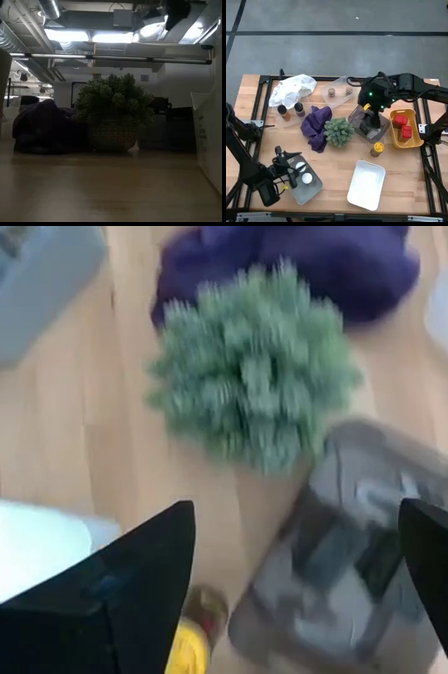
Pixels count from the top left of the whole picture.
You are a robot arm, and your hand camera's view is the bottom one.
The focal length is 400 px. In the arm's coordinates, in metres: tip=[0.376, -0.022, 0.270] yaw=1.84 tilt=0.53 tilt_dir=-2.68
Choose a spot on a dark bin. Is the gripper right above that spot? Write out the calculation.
Dark bin: pixel (359, 537)
Going straight down, the gripper lands at: (302, 516)
Gap right in the picture ~ 0.040 m
Gap up in the picture ~ -0.015 m
Picture right, in the arm's axes = (cos(yaw), sin(yaw)) = (cos(1.84), sin(1.84)) = (-0.266, 0.964)
Picture up, in the arm's axes = (-sin(yaw), cos(yaw)) = (-0.964, -0.266)
Move = gap right * picture right + gap up * picture up = 0.040 * (-0.266, 0.964) + (-0.015) * (-0.964, -0.266) = (0.004, 0.043) m
Target = tip + move = (0.376, -0.022) + (0.004, 0.043) = (0.380, 0.021) m
Distance to move = sqrt(0.004**2 + 0.043**2) = 0.043 m
Lined up (within 0.02 m)? 0.043 >= 0.02, so no
